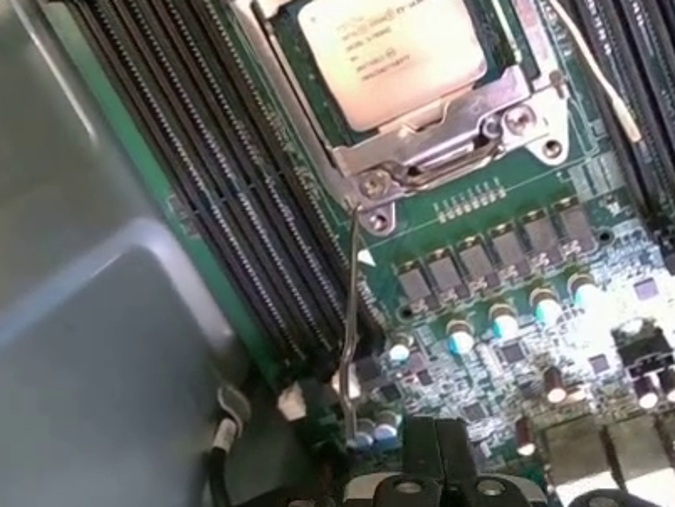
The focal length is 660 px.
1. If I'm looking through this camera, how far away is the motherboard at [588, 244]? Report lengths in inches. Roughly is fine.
8
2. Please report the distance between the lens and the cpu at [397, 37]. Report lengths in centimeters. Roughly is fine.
18
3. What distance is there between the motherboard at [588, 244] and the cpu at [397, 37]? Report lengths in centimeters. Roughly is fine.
8
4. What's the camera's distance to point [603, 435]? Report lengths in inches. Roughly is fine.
8
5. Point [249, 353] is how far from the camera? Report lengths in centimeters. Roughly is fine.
23
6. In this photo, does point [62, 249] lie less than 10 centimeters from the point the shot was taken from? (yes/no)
no
